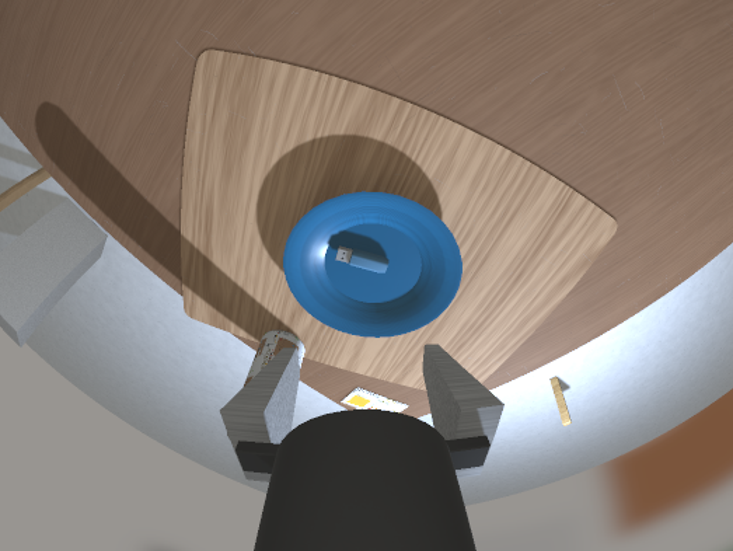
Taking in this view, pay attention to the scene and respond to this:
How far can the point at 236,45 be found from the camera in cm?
17.9

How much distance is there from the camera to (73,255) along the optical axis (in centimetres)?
106.2

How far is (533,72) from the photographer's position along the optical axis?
6.97 inches

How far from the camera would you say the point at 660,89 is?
0.156 m

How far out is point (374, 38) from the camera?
177 millimetres

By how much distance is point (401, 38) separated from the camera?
0.175 m

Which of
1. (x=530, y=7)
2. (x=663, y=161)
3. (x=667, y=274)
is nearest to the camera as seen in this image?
(x=530, y=7)

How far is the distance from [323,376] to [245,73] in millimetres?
354

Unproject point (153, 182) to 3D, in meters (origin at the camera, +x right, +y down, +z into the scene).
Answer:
(-0.201, -0.089, 0.250)

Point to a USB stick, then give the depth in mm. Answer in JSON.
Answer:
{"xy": [362, 260], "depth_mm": 270}

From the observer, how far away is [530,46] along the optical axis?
0.545 feet

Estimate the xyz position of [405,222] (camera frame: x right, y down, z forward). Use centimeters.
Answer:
(3.1, -4.2, 25.0)

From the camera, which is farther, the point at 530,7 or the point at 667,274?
the point at 667,274

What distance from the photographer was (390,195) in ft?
0.749

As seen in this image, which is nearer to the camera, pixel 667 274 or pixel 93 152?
pixel 93 152

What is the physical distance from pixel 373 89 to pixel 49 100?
345 millimetres

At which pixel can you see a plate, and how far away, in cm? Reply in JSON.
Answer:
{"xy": [363, 292], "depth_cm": 30.5}

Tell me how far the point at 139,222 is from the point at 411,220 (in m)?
0.275

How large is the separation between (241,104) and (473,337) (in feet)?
1.040

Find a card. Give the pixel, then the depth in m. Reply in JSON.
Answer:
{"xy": [372, 401], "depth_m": 0.433}
